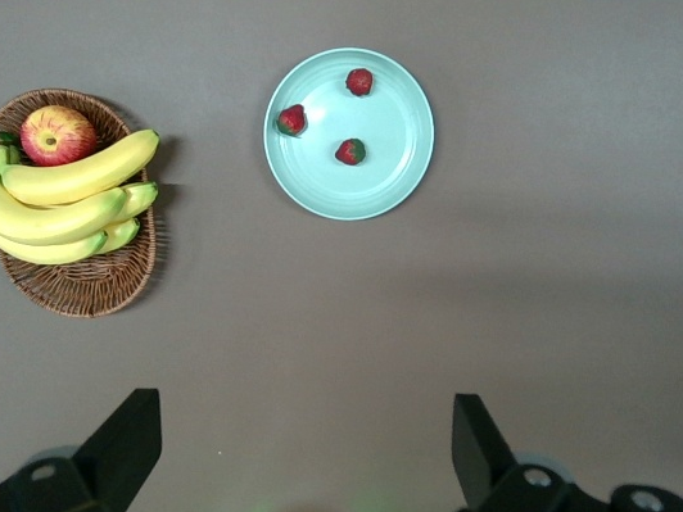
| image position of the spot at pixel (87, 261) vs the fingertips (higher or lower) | higher |
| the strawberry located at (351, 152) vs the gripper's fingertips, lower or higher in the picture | higher |
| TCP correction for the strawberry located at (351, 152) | right by 23 millimeters, then up by 120 millimeters |
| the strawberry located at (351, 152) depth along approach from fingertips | 425 millimeters |
